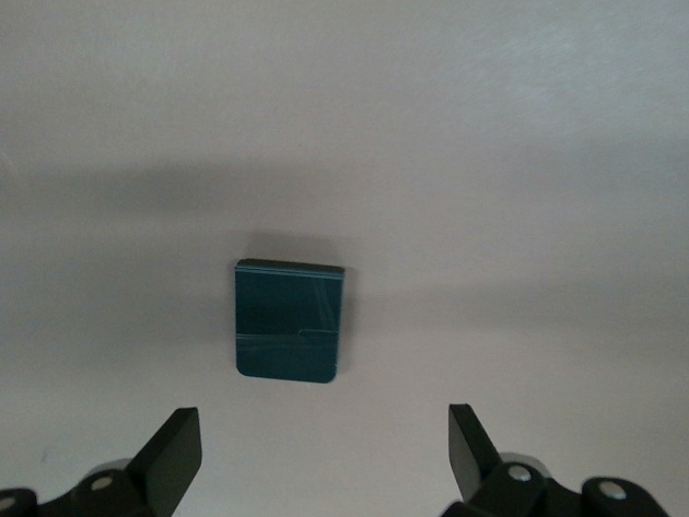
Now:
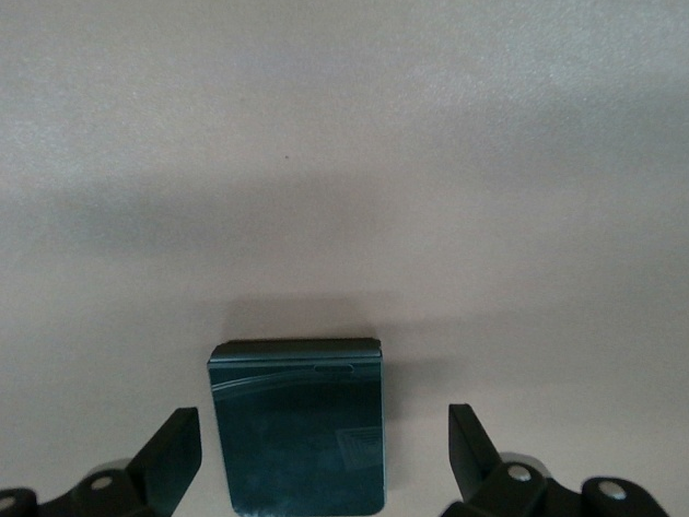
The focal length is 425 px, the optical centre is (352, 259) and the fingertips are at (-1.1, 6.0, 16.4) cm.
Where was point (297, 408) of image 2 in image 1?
[287, 304]
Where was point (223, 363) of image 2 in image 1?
[244, 269]
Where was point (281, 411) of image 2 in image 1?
[276, 305]
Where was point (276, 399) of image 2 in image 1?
[274, 297]
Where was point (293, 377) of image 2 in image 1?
[287, 282]
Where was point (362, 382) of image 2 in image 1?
[330, 290]
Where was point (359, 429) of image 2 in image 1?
[324, 323]
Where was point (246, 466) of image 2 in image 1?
[249, 341]
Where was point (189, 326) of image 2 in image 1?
[222, 246]
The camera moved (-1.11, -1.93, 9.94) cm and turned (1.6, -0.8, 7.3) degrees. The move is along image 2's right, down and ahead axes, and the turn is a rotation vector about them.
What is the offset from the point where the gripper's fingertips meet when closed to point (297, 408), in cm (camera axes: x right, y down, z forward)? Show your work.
In image 1: (287, 304)
Lens distortion: small
Without the rotation = (287, 304) rotated by (-1.6, 0.8, -7.3) degrees = (300, 323)
Shift in y = 323 - 408 = -85 px
Pixels from centre = 323 - 259 = 64 px
Depth = (focal length * move down - pixels from centre * move ahead) / shift = (425 * (-1.93) - 64 * 9.94) / (-85) = (-820.25 - 636.16) / (-85) = -1456.41 / (-85) = 17.1 cm
Right of the camera = (x - centre x) * depth / focal length = (297 - 352) * 17.1 / 425 = -2.2 cm
Down from the camera = (y - centre y) * depth / focal length = (408 - 259) * 17.1 / 425 = 6.0 cm
From the fingertips = (right, down, depth) - fingertips = (-2.2, 6.0, 17.1) - (-1.1, 6.0, 16.4) = (-1.1, 0.0, 0.7) cm
Between the fingers? maybe
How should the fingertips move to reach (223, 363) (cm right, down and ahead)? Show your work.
In image 1: (244, 269)
Lens distortion: small
Without the rotation = (244, 269) rotated by (-1.6, 0.8, -7.3) degrees = (253, 294)
Shift in y = 294 - 363 = -69 px
Pixels from centre = 294 - 259 = 35 px
Depth = (focal length * move down - pixels from centre * move ahead) / shift = (425 * (-1.93) - 35 * 9.94) / (-69) = (-820.25 - 347.9) / (-69) = -1168.15 / (-69) = 16.9 cm
Right of the camera = (x - centre x) * depth / focal length = (223 - 352) * 16.9 / 425 = -5.1 cm
Down from the camera = (y - centre y) * depth / focal length = (363 - 259) * 16.9 / 425 = 4.1 cm
From the fingertips = (right, down, depth) - fingertips = (-5.1, 4.1, 16.9) - (-1.1, 6.0, 16.4) = (-4.0, -1.9, 0.5) cm
Between the fingers? maybe
